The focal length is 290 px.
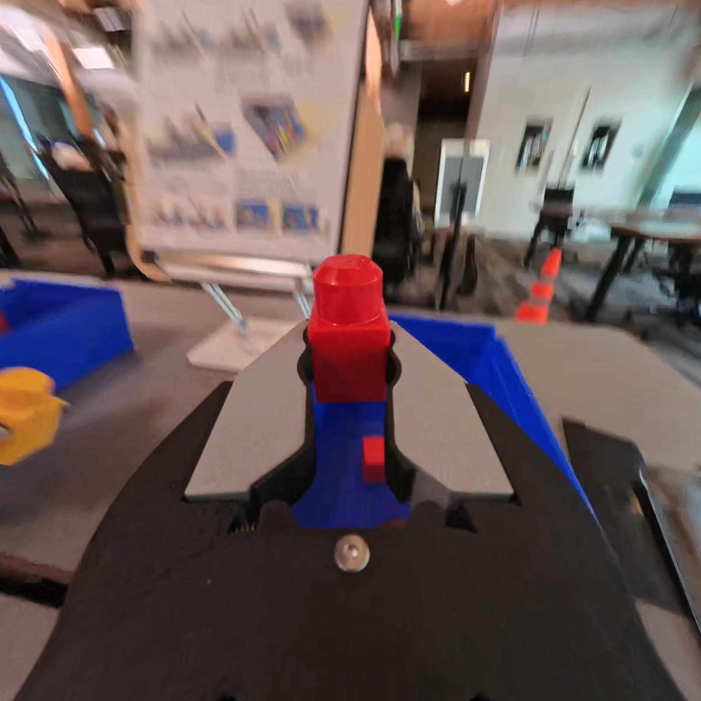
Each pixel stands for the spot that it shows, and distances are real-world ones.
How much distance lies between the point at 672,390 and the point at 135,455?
0.72 metres

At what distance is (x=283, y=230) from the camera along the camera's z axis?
0.37m

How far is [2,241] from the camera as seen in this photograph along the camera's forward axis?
10.255 ft

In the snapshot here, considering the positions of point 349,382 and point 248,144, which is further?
point 248,144

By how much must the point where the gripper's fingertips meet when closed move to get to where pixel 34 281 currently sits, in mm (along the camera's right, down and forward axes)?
(-519, -98, 331)

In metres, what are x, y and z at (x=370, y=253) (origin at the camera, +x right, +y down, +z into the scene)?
(0.023, -0.116, 0.353)

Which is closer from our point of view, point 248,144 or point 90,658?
point 90,658

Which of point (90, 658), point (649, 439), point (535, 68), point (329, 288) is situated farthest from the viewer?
point (535, 68)

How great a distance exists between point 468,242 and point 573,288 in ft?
6.53

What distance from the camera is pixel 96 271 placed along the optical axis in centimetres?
330.0

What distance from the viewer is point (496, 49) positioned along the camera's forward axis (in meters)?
4.84

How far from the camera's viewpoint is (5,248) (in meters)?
3.16

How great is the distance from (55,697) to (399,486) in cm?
6.3

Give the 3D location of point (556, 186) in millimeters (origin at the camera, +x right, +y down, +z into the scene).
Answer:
(2881, -2290, 4103)

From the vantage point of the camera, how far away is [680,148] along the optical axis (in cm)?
489.6

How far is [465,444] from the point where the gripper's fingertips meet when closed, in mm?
93

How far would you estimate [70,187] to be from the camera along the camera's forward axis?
2270mm

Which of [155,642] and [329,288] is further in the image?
[329,288]

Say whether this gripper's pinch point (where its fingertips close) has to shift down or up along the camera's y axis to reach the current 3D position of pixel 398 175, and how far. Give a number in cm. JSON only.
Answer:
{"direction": "up", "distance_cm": 97.1}

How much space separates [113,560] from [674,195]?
595.1cm

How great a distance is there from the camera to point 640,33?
4418mm

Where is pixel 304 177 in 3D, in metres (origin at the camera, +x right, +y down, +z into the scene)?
(-0.055, -0.208, 0.354)

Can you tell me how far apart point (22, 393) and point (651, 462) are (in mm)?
569

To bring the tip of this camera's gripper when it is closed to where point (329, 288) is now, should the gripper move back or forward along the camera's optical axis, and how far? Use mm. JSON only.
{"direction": "back", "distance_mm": 47}

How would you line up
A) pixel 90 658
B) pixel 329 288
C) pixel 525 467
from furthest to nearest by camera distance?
pixel 329 288 > pixel 525 467 > pixel 90 658

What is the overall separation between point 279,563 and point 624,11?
7603 mm

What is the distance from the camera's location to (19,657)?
0.18 metres
